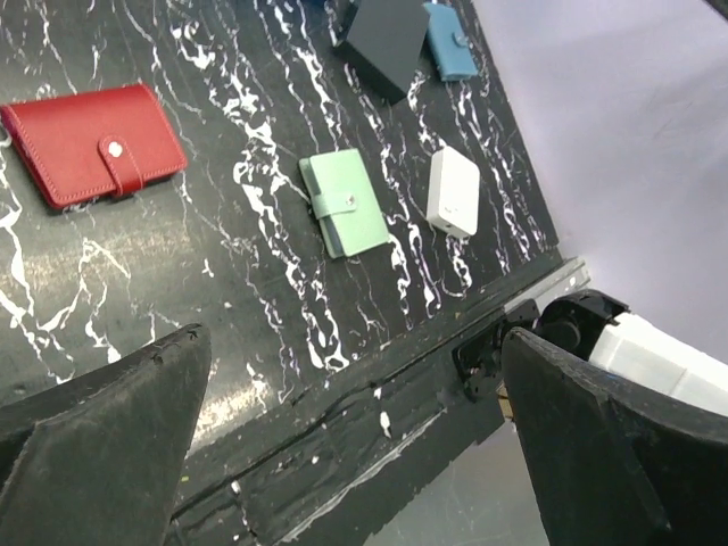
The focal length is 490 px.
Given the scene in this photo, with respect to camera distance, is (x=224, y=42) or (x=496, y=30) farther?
(x=496, y=30)

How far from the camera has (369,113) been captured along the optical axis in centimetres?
58.0

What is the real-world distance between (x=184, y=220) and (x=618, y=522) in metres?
0.386

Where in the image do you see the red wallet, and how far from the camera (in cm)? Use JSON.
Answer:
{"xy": [97, 142], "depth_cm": 35.2}

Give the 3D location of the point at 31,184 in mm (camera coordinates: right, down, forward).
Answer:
(-232, -61, 338)

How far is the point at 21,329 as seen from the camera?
31.8 centimetres

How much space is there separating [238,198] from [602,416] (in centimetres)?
39.9

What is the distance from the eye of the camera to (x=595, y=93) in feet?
2.430

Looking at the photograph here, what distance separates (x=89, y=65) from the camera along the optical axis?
38.1 centimetres

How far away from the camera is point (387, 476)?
48.4cm

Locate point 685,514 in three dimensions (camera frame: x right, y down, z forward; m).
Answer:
(0.044, 0.033, 0.066)

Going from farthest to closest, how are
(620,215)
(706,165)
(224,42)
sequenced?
(620,215) → (706,165) → (224,42)

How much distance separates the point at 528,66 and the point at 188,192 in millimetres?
625

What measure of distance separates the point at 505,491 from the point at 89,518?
60.2 cm

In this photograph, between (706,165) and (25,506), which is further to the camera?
(706,165)

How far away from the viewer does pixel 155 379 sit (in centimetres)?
11.0

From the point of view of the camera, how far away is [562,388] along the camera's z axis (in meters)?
0.105

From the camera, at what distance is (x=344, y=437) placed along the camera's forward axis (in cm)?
46.6
